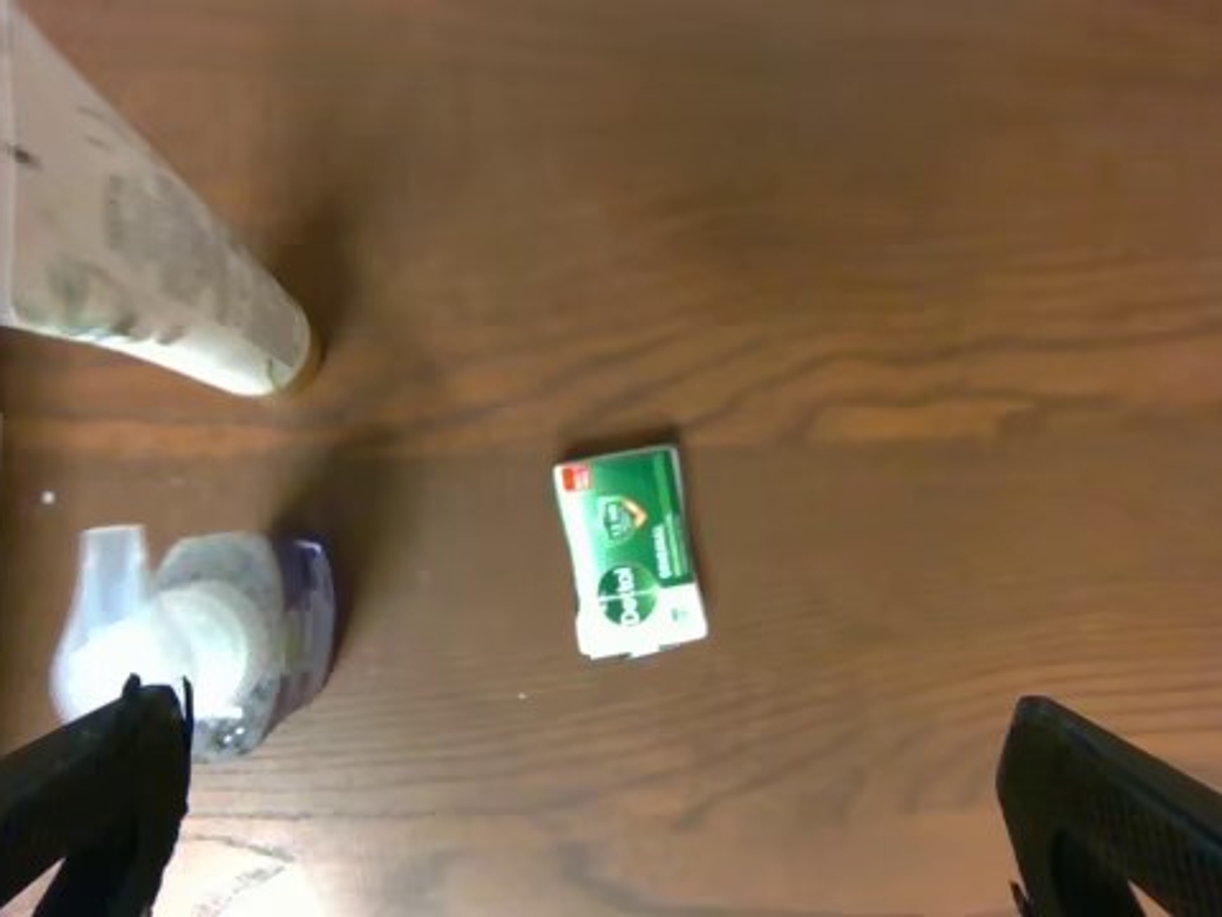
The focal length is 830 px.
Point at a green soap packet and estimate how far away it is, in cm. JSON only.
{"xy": [640, 610], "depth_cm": 36.2}
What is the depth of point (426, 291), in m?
0.398
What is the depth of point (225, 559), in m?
0.279
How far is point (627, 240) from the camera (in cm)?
40.9
